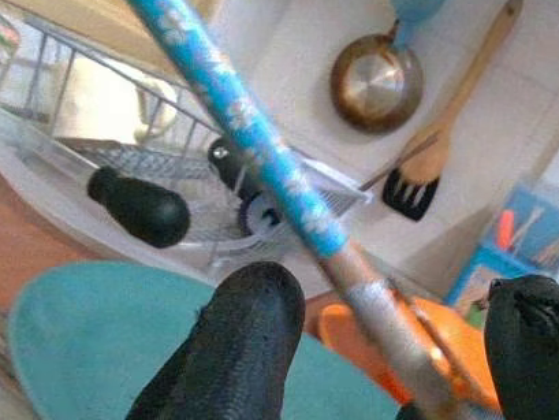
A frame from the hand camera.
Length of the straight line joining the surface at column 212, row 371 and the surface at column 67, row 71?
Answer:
446 mm
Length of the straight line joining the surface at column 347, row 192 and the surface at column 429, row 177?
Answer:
184 mm
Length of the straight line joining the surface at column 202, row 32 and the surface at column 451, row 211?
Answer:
754 mm
